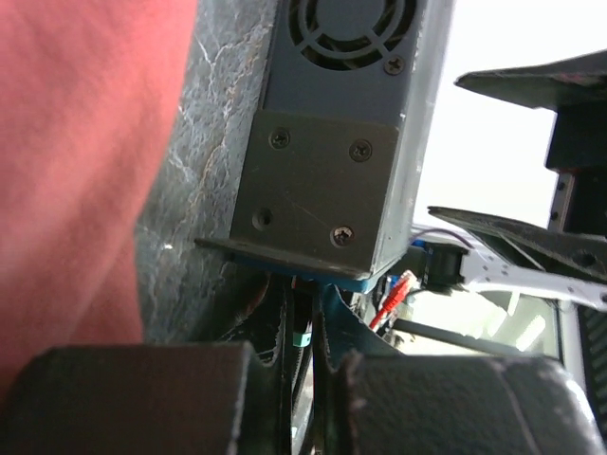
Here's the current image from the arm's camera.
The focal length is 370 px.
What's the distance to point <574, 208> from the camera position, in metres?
Roughly 0.24 metres from the viewpoint.
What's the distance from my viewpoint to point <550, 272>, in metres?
Roughly 0.22 metres from the viewpoint.
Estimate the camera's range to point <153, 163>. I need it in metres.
About 0.07 metres.
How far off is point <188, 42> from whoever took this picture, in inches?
Maybe 3 inches.
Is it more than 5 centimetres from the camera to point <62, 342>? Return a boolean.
True
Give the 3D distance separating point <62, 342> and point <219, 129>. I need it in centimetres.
That's roughly 6 centimetres.
